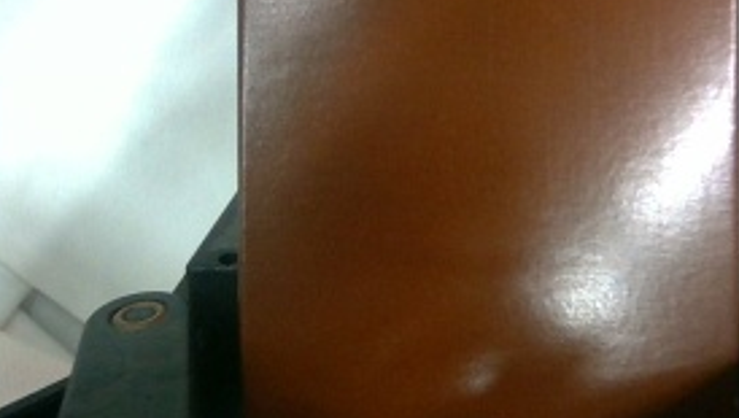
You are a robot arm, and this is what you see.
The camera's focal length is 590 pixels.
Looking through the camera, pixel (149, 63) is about 7.9 inches away.
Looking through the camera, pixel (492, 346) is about 2.7 inches away.
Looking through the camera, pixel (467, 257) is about 2.7 inches away.
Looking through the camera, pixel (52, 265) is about 7.9 inches away.
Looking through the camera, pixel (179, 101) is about 7.9 inches away.
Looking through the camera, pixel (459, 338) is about 2.7 inches away.
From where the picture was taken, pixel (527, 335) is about 2.7 inches away.
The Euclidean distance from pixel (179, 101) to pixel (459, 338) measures 6.3 inches.
